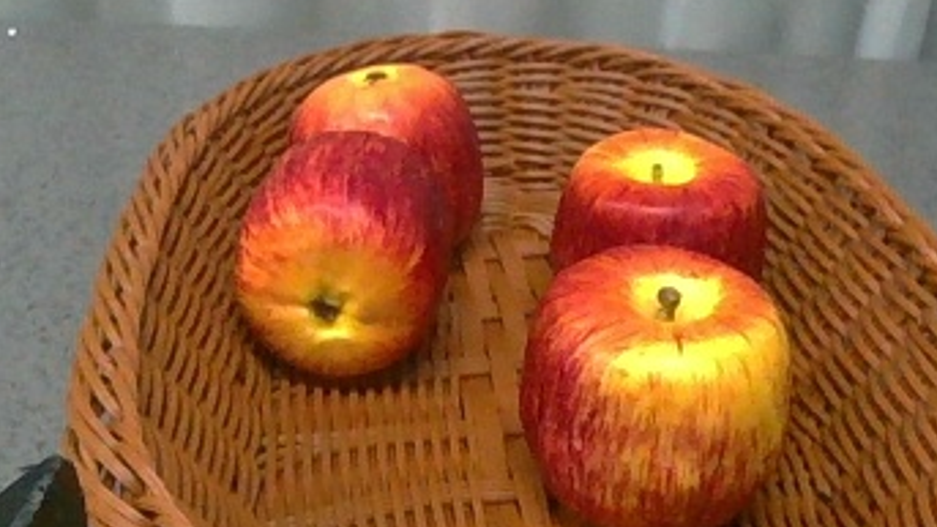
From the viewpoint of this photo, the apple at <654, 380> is 0.252 metres away.
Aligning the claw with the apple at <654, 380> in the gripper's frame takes 0.044 metres to the right and 0.084 metres down.
